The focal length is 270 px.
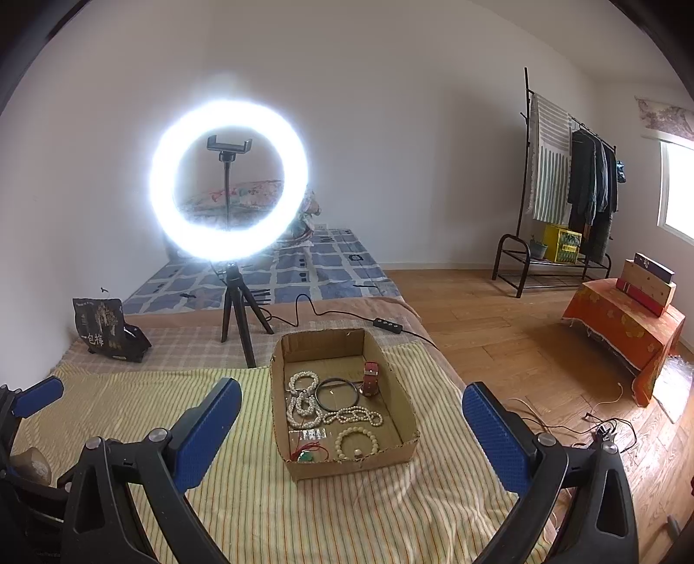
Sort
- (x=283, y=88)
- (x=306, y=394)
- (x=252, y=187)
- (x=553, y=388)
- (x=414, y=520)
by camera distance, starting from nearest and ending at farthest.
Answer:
1. (x=414, y=520)
2. (x=306, y=394)
3. (x=553, y=388)
4. (x=252, y=187)
5. (x=283, y=88)

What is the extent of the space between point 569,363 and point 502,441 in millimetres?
1347

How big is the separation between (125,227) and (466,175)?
205.3 cm

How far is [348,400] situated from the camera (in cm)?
40.9

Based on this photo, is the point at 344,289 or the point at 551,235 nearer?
the point at 344,289

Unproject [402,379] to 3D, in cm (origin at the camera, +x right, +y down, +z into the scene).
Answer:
(9.3, 13.8, 45.2)

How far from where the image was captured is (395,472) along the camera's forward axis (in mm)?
293

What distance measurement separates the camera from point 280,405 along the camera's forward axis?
14.19 inches

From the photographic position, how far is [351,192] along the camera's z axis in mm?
1641

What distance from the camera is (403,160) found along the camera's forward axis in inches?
62.07

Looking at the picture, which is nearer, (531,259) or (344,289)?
(344,289)

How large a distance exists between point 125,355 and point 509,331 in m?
1.530

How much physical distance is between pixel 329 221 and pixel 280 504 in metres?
1.651

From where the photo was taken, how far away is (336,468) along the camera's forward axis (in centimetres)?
26.4

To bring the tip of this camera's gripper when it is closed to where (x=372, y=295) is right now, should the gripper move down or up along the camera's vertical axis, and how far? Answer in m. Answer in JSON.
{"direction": "up", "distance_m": 0.055}

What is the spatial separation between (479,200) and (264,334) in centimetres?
187.0

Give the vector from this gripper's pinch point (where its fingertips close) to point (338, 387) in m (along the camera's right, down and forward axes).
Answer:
(-0.020, 0.108, 0.303)

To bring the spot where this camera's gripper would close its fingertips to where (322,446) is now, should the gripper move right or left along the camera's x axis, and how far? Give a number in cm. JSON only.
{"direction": "left", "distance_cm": 3.8}

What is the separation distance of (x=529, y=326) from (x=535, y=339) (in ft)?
0.425

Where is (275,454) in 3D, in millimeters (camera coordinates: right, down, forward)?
(-102, 210, 313)

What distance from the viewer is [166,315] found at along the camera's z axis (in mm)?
626

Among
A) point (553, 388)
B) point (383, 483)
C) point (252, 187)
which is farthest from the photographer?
point (252, 187)

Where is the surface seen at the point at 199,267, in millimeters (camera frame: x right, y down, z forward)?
(-653, -151, 1025)

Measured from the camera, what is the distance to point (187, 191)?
1275 millimetres

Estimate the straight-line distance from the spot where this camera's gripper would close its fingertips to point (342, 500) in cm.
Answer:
24.2

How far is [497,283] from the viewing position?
176.2 centimetres

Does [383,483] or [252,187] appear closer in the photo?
[383,483]
